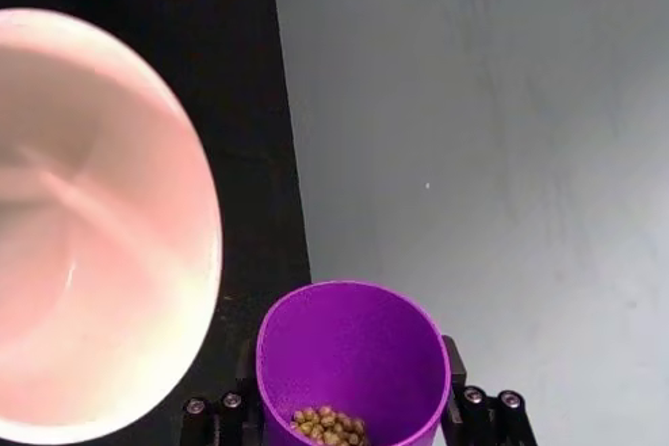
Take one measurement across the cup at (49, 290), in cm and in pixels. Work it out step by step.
True size: about 12.7 cm
Endpoints: (49, 12), (49, 443)
Apparent size = 443 - 12 = 431 px
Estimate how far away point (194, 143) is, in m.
0.224
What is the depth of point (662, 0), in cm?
61.8
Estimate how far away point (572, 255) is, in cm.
63.0
